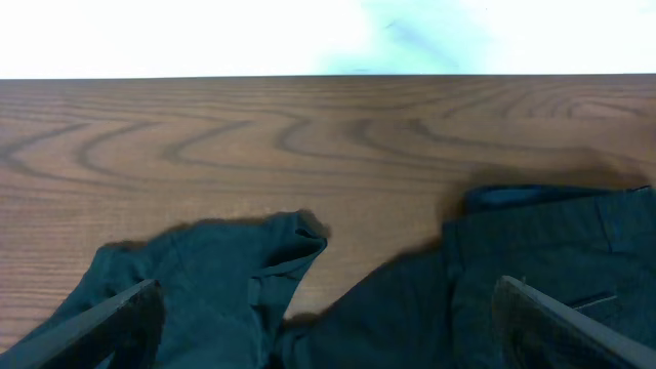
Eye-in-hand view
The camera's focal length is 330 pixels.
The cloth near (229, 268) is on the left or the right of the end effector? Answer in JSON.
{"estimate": "left"}
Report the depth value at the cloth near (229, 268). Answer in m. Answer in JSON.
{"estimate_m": 0.363}
